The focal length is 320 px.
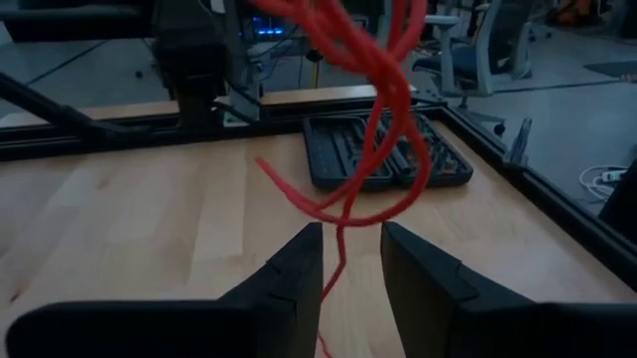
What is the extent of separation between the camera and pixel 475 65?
1.640 metres

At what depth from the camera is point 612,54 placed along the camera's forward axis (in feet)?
12.044

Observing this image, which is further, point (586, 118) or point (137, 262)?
point (586, 118)

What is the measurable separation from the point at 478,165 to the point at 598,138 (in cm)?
232.1

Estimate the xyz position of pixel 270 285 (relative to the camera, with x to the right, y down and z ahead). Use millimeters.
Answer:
(-10, 21, 63)

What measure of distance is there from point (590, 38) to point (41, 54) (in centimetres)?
695.0

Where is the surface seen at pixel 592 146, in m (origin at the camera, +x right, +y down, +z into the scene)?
(1.683, -0.208, 1.982)

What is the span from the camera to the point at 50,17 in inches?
26.99

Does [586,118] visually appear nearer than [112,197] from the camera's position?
No

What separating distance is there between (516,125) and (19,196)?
256.7 cm

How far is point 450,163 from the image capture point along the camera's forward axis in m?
0.367

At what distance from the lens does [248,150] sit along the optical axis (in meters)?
0.437

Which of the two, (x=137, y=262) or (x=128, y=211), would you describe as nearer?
(x=137, y=262)

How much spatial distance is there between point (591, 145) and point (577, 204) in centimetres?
223.5

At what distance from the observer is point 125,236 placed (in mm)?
305

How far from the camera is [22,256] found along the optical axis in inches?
11.30

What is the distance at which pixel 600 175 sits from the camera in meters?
1.717
